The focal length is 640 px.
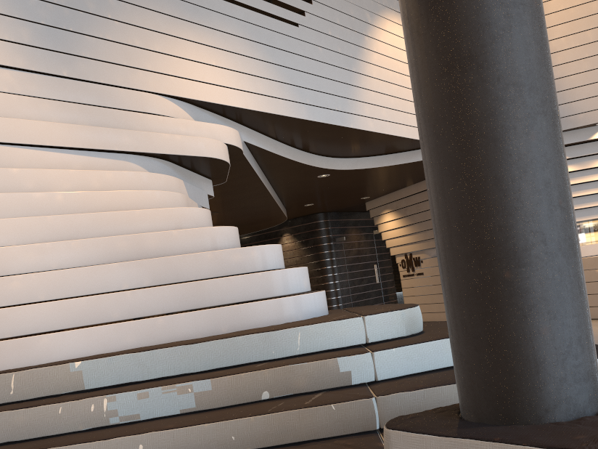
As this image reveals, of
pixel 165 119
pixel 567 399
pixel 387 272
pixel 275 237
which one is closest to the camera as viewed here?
pixel 567 399

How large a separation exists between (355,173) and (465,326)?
27.6 feet

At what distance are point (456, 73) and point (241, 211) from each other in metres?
9.48

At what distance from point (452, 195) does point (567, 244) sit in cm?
31

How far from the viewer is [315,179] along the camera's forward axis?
33.0ft

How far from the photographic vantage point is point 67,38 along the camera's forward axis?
4833mm

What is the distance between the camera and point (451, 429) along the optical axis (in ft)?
5.32

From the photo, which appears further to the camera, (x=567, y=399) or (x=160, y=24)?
(x=160, y=24)

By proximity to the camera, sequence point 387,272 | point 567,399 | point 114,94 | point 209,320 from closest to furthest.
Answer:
1. point 567,399
2. point 209,320
3. point 114,94
4. point 387,272

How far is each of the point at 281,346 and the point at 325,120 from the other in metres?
4.19

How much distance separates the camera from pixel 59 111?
184 inches

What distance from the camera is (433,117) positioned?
1.73 metres

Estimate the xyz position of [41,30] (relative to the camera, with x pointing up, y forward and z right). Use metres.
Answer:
(1.37, 4.67, -1.83)

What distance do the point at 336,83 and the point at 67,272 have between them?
15.3 feet

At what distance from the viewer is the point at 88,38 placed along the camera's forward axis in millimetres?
4976

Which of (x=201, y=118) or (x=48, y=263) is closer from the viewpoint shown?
(x=48, y=263)

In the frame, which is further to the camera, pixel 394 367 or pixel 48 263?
pixel 48 263

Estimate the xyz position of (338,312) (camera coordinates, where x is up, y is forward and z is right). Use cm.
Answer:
(-60, 439, 27)

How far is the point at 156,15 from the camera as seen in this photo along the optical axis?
5569mm

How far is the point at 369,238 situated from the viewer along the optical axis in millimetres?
14388

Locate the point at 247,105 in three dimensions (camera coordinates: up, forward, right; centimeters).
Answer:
(114, 629, -50)

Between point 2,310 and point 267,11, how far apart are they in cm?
439

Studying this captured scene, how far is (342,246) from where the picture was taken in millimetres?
14886
